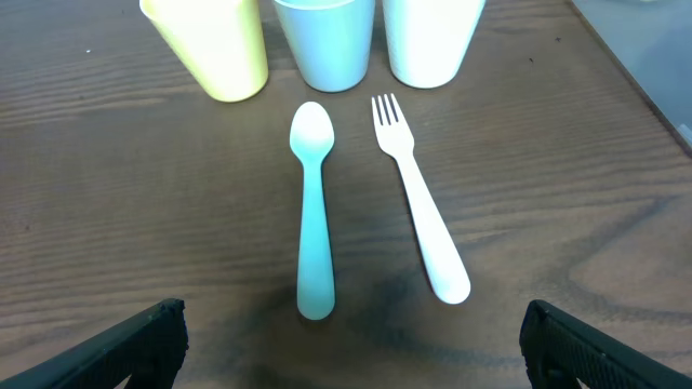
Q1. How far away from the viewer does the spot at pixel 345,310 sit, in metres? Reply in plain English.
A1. 0.206m from the camera.

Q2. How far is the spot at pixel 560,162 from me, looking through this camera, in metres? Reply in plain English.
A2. Around 0.244m.

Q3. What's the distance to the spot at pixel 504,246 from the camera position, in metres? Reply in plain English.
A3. Roughly 0.217m from the viewpoint.

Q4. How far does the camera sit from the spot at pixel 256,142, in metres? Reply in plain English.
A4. Close to 0.274m.

